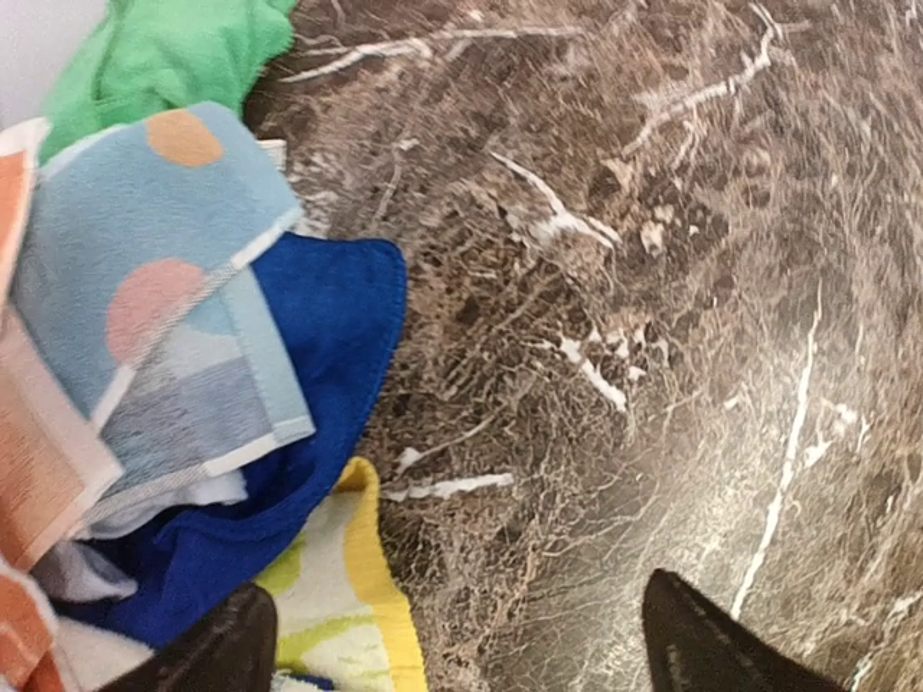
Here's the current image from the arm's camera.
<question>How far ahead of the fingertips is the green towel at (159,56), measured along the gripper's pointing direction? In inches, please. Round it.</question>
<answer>7in</answer>
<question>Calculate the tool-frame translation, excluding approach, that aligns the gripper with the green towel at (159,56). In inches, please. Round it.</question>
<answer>6in left; 6in up</answer>
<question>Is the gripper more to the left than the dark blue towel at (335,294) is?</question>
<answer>no</answer>
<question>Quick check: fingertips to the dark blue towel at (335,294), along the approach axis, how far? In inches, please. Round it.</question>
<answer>5in</answer>
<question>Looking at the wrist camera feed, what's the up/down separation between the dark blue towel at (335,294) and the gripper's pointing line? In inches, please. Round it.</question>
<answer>1in up</answer>
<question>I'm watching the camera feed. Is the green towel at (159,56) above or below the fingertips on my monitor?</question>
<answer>above</answer>
